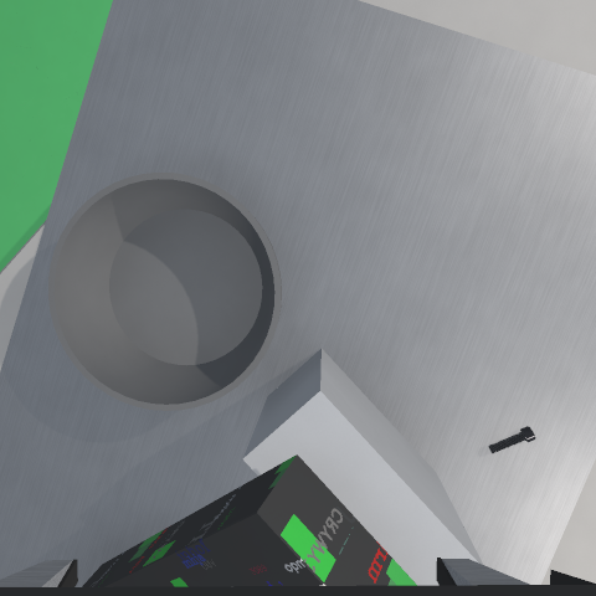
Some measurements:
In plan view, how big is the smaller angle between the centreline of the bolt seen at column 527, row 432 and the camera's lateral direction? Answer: 26 degrees
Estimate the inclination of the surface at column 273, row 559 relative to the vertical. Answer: 56 degrees
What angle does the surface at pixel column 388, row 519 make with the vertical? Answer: 90 degrees
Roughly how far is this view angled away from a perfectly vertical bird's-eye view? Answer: 5 degrees
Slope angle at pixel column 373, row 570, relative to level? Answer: 56 degrees
